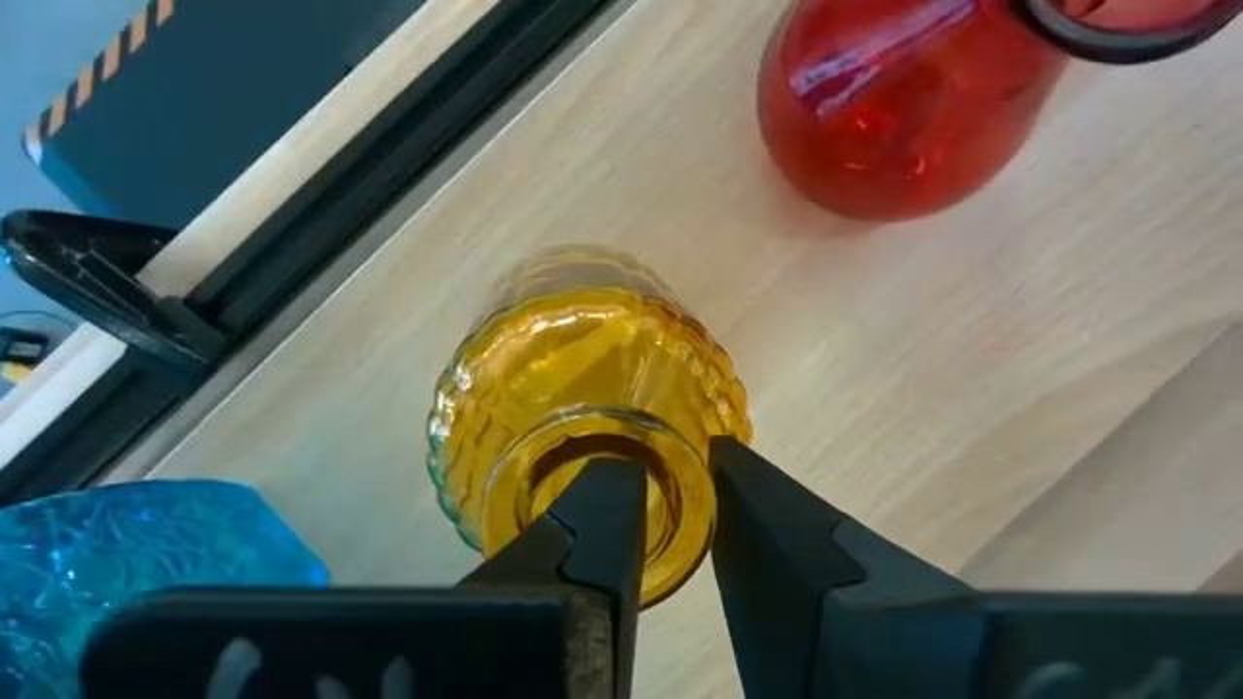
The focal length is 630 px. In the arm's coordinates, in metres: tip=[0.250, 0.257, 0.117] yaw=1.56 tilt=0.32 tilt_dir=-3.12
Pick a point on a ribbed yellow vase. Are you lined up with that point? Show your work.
Ribbed yellow vase: pixel (581, 379)
Spot straight below the gripper: (683, 464)
Gap right in the image ≈ -0.017 m
Gap up in the image ≈ 0.015 m
Image right, in the arm's axes = (cos(yaw), sin(yaw)) = (cos(1.56), sin(1.56)) = (0.011, 1.000)
Image up, in the arm's axes = (-sin(yaw), cos(yaw)) = (-1.000, 0.011)
Move = gap right · image right + gap up · image up = -0.017 · (0.011, 1.000) + 0.015 · (-1.000, 0.011) = (-0.015, -0.017) m
New position = tip + move = (0.250, 0.257) + (-0.015, -0.017) = (0.235, 0.240) m
Length of the move = √((-0.015)² + (-0.017)²) = 0.023 m
Lined up (within 0.02 m)? 0.023 ≥ 0.02, so no
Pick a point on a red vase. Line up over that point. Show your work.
Red vase: pixel (904, 107)
Spot straight below the gripper: (683, 464)
Gap right in the image ≈ 0.050 m
Gap up in the image ≈ 0.072 m
Image right, in the arm's axes = (cos(yaw), sin(yaw)) = (cos(1.56), sin(1.56)) = (0.011, 1.000)
Image up, in the arm's axes = (-sin(yaw), cos(yaw)) = (-1.000, 0.011)
Move = gap right · image right + gap up · image up = 0.050 · (0.011, 1.000) + 0.072 · (-1.000, 0.011) = (-0.071, 0.051) m
New position = tip + move = (0.250, 0.257) + (-0.071, 0.051) = (0.179, 0.308) m
Length of the move = √((-0.071)² + 0.051²) = 0.087 m
Lined up to begin with (within 0.02 m)? 0.087 ≥ 0.02, so no
